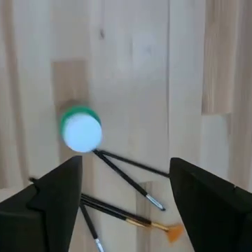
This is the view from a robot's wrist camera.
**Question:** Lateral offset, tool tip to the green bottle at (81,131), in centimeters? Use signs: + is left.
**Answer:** 2.8

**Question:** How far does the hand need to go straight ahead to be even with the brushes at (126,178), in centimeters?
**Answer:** 14.4

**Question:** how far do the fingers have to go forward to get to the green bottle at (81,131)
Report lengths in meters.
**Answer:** 0.052

